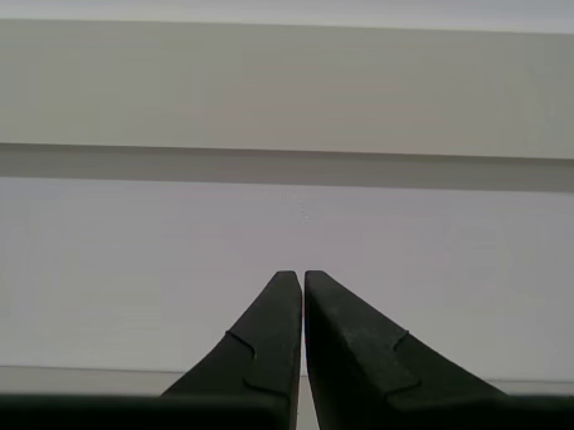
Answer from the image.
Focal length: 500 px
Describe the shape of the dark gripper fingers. They are wedge-like and appear to taper towards their tips.
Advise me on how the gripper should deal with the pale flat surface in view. Don't try to grasp it, since it is broad and flat with no clear handle to hold.
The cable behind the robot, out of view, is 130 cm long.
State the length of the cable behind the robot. 130 cm
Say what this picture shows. Two dark gripper fingers, nearly touching, point towards a pale surface with horizontal bands of white, grey and beige.
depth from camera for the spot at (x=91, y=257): 0.547 m
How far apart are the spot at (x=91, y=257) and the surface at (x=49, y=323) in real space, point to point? 0.106 m
